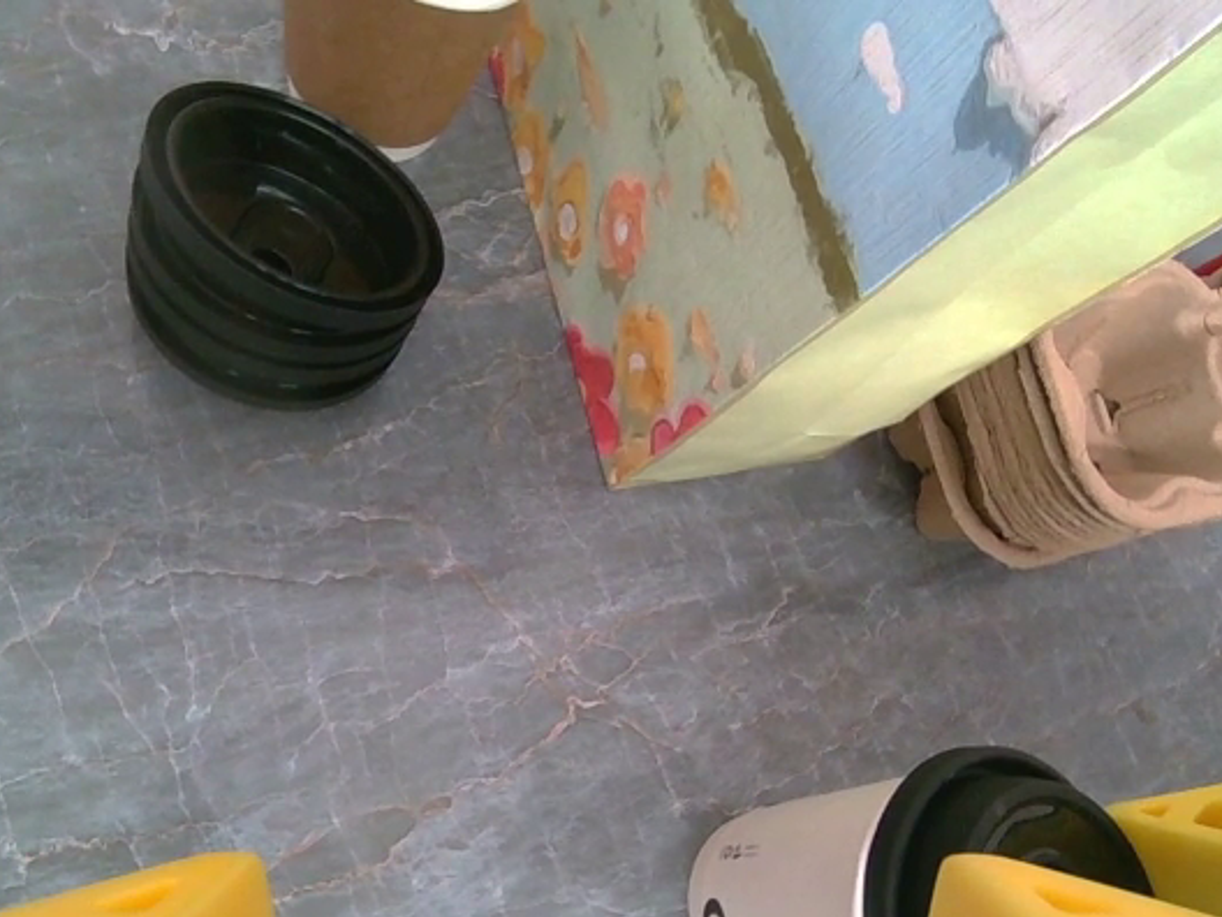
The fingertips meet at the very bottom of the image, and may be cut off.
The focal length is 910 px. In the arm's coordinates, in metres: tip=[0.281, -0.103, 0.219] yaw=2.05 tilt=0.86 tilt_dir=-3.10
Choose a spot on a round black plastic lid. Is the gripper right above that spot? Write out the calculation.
Round black plastic lid: at (973, 800)
Going straight down, the gripper lands at: (306, 861)
Offset right in the picture ≈ 0.139 m
Offset up in the picture ≈ 0.014 m
Picture right, in the arm's axes = (cos(yaw), sin(yaw)) = (cos(2.05), sin(2.05)) = (-0.461, 0.887)
Picture up, in the arm's axes = (-sin(yaw), cos(yaw)) = (-0.887, -0.461)
Move = offset right × picture right + offset up × picture up = 0.139 × (-0.461, 0.887) + 0.014 × (-0.887, -0.461) = (-0.076, 0.117) m
New position = tip + move = (0.281, -0.103) + (-0.076, 0.117) = (0.205, 0.014) m
Distance to move = √((-0.076)² + 0.117²) = 0.140 m
Lined up (within 0.02 m)? 0.140 ≥ 0.02, so no
